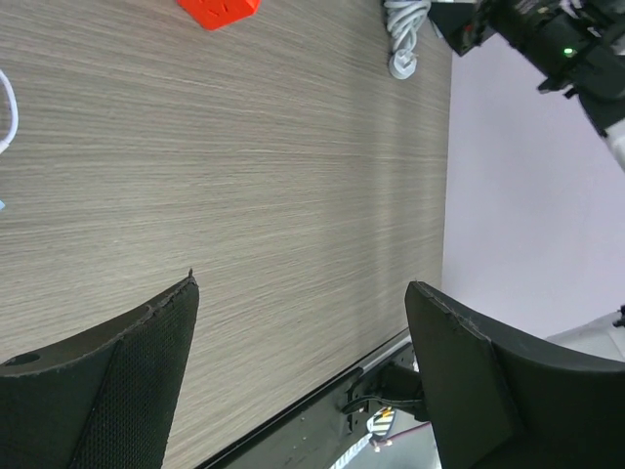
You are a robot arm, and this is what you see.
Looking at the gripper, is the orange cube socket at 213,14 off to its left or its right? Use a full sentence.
Aligning the TCP with the orange cube socket at 213,14 requires a shift to the left.

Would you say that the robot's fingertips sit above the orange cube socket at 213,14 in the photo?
No.

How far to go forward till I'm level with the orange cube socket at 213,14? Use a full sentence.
Measured along the approach axis, the fingertips are short of the orange cube socket at 213,14 by 23.4 centimetres.

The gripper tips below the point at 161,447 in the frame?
No.

